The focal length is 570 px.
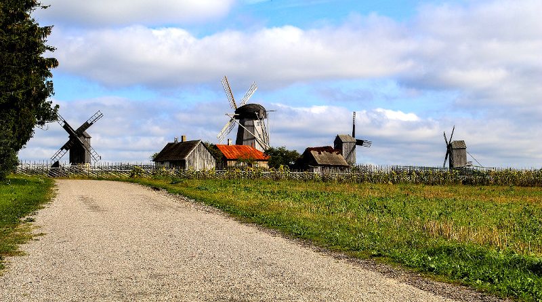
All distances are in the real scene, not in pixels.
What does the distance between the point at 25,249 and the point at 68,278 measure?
15.8ft

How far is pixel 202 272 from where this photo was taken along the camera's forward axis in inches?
493

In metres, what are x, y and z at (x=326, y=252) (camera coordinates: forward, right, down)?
(15.91, 1.55, 2.83)

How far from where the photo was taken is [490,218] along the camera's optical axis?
2658 centimetres

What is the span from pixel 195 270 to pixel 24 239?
7796mm

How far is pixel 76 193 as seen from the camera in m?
37.6

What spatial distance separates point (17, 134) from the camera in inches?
1743

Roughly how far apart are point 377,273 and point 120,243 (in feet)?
26.3

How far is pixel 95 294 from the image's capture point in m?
10.6

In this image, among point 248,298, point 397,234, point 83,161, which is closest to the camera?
point 248,298

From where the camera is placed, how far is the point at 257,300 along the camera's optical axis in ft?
32.8

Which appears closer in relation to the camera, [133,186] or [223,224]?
[223,224]

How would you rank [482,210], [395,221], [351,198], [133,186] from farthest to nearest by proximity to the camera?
[133,186], [351,198], [482,210], [395,221]

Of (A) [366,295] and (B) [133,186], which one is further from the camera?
(B) [133,186]

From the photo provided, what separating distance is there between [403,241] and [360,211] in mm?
10350

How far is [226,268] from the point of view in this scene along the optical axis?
13.0 metres

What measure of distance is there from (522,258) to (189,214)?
15499mm

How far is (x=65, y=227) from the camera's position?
68.4ft

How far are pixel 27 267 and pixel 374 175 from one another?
6212 cm

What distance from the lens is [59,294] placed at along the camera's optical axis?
417 inches

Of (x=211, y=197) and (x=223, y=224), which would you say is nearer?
(x=223, y=224)

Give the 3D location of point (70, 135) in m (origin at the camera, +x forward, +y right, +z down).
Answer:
(78.06, -27.55, -2.14)

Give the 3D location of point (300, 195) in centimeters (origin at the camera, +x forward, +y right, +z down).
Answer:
(3834, 199, 302)
